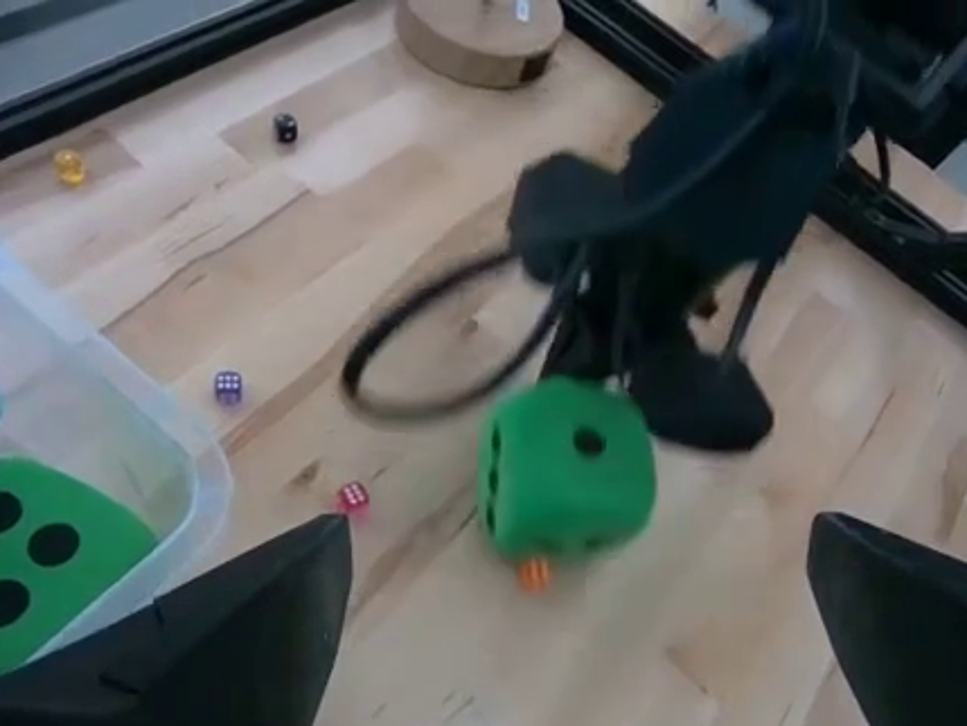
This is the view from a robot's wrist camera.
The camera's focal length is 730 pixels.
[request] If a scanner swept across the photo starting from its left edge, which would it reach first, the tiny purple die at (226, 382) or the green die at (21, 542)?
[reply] The green die
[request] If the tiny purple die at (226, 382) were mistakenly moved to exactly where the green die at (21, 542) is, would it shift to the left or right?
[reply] Left
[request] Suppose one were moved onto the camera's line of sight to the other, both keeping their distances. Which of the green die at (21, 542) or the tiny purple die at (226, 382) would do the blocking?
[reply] The green die
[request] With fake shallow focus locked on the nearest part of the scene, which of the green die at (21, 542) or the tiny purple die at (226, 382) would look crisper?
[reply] The green die
